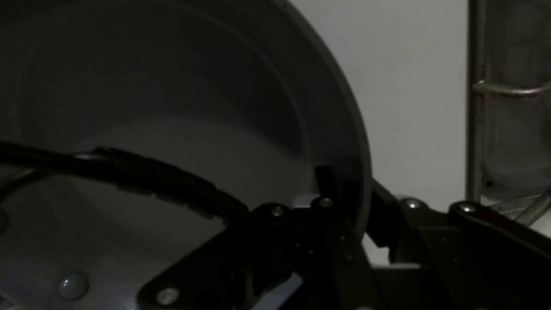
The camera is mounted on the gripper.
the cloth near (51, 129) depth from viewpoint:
No cloth in this image.
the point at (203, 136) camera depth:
18.9 centimetres.
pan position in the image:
(170, 85)
